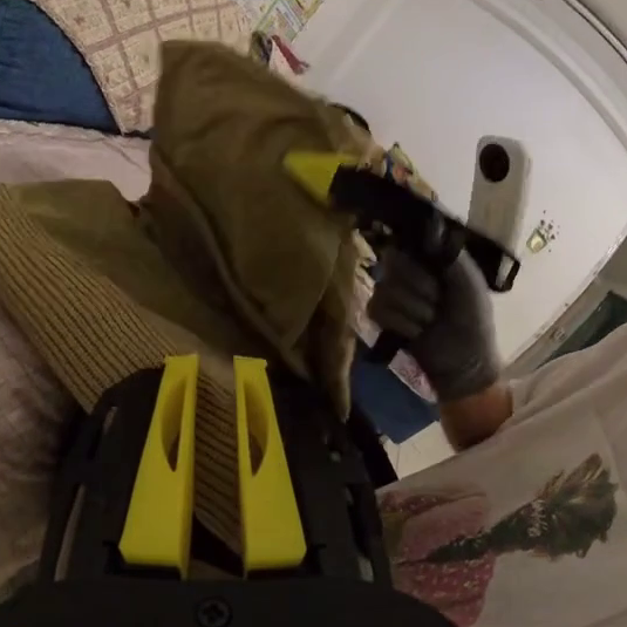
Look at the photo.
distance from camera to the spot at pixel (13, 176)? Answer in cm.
66.5
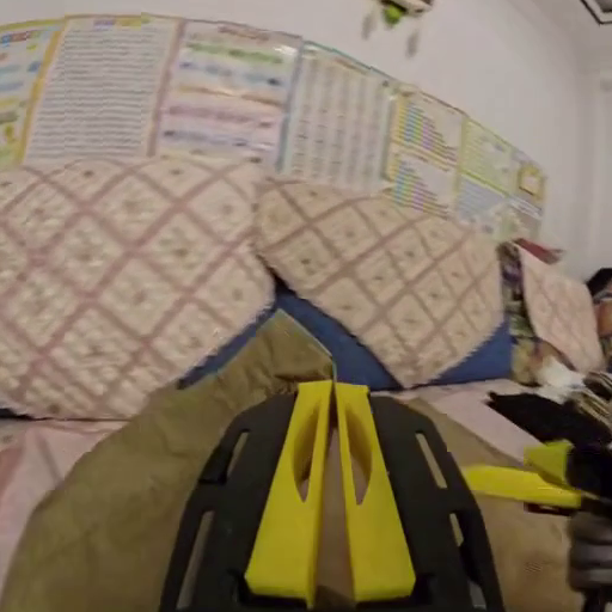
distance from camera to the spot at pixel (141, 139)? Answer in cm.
231.6
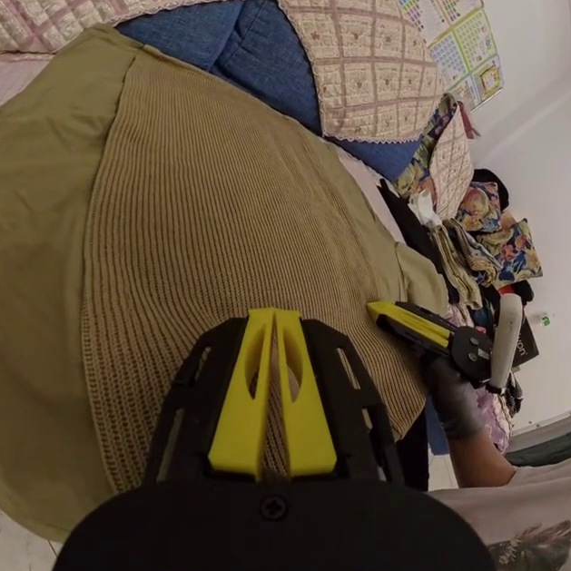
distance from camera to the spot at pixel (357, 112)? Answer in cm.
157.7
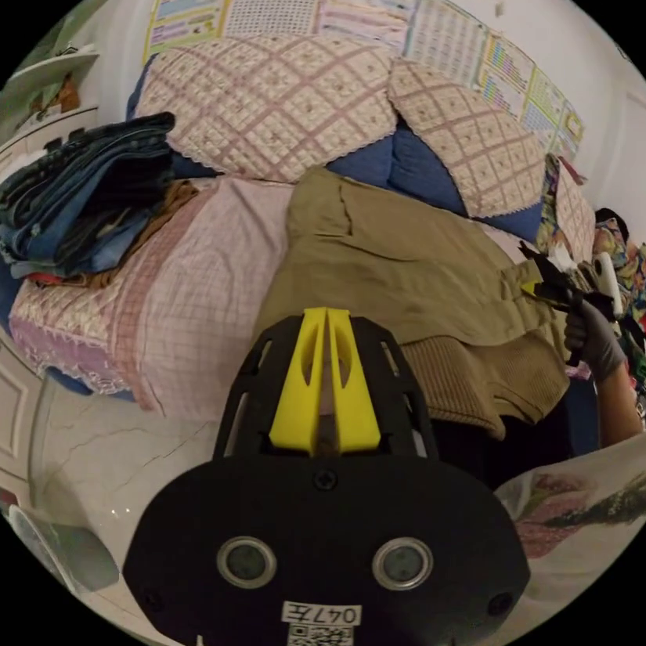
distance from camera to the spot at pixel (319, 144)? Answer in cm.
122.4
